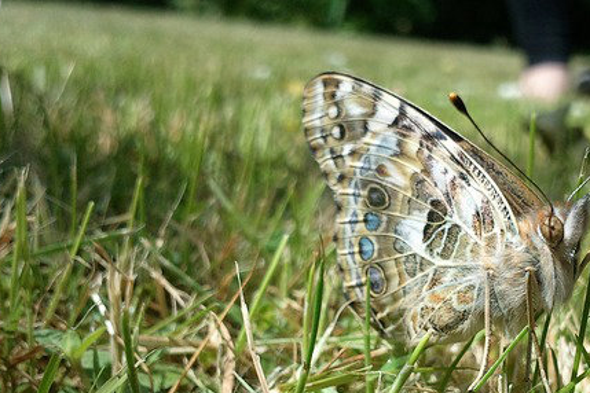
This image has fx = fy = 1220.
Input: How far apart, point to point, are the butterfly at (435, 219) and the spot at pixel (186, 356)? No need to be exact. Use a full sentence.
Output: The real-world distance between the butterfly at (435, 219) and the spot at pixel (186, 356) is approximately 3 centimetres.
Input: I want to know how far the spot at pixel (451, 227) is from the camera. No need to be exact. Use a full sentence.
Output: The camera sees the spot at pixel (451, 227) at a depth of 12 centimetres.
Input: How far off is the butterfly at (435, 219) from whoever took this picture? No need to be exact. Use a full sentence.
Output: Looking through the camera, the butterfly at (435, 219) is about 13 centimetres away.
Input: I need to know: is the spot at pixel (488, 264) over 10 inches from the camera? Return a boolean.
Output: false
